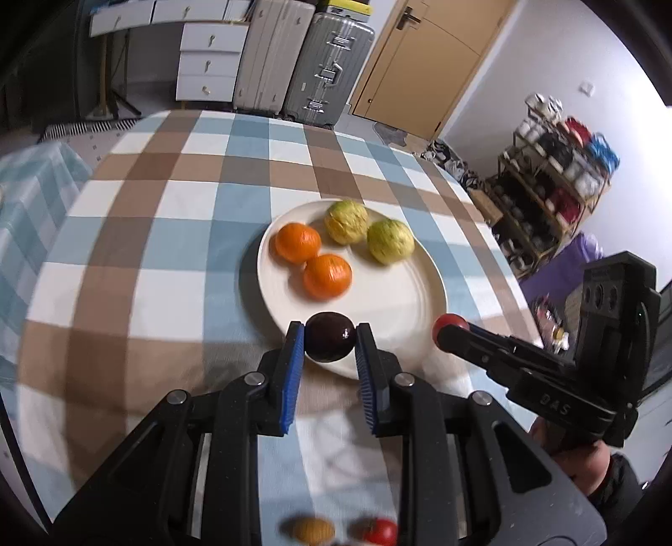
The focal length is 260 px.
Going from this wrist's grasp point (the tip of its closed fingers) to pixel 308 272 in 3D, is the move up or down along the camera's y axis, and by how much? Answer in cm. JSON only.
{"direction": "up", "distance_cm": 2.7}

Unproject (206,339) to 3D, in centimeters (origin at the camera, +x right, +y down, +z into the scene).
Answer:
(-9.7, 6.0, 18.0)

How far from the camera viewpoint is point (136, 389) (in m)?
0.13

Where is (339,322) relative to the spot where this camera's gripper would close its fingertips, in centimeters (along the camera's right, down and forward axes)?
(0.5, -0.6, -0.8)

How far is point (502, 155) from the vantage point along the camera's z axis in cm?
127.1

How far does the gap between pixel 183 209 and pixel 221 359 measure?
0.17m

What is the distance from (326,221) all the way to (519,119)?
2.14m

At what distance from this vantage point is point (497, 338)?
16.9cm

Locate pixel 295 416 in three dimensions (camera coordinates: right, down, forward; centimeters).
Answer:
(-2.6, 11.5, 16.9)

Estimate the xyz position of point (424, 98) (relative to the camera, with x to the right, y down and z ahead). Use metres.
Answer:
(0.839, -1.451, 1.826)

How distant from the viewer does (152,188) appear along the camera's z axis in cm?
24.4

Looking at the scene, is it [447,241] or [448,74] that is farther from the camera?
[448,74]

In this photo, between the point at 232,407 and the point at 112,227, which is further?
the point at 112,227

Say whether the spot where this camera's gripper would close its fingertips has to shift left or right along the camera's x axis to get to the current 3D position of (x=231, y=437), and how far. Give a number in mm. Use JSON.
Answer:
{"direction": "left", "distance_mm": 26}

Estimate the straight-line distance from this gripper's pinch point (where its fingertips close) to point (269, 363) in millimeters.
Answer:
42

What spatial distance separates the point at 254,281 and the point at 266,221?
7.7cm

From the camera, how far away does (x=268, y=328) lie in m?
0.21

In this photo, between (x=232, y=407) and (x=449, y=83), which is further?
(x=449, y=83)

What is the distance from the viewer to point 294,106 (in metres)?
1.29

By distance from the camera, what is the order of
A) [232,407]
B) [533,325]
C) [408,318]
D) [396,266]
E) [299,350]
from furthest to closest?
1. [533,325]
2. [396,266]
3. [408,318]
4. [299,350]
5. [232,407]

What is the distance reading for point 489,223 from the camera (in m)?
1.30

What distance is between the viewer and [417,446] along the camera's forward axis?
5.2 centimetres

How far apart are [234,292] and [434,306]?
203 mm

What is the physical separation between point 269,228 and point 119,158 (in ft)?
0.88

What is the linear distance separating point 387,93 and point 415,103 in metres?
0.29

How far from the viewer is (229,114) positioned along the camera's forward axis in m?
0.40

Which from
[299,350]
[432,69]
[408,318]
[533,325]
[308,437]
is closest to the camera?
[299,350]
